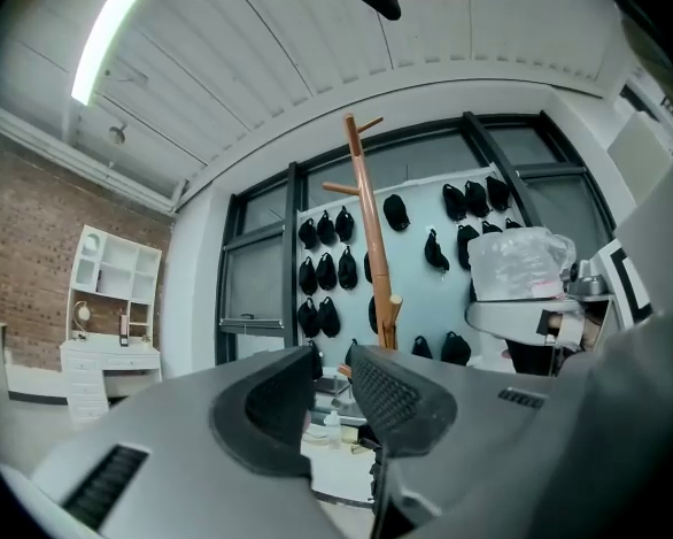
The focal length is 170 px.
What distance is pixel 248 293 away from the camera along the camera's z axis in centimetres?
148.8

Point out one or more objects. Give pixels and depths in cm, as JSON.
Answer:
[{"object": "rack", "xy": [368, 231], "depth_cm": 32.7}]

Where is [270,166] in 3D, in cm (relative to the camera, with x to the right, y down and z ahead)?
(-68.3, -106.2, 154.5)

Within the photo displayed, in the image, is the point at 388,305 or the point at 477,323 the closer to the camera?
the point at 477,323

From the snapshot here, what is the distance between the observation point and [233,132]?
1.312 meters

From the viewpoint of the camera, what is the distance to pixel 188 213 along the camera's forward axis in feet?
5.912

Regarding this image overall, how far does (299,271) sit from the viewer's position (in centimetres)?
126.3

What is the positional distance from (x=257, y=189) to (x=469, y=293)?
2224 mm

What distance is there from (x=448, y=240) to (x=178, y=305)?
2469mm

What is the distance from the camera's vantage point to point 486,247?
1.307 feet

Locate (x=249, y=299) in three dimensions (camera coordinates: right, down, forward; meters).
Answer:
(-0.784, 0.277, 1.468)

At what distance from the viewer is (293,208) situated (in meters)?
1.373

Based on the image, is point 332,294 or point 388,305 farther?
point 332,294

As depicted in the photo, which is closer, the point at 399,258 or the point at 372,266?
the point at 372,266

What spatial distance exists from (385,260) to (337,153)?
1550 millimetres

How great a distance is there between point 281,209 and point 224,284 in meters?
0.977

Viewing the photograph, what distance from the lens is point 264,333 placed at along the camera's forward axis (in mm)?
1262

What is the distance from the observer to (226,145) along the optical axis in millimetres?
1439
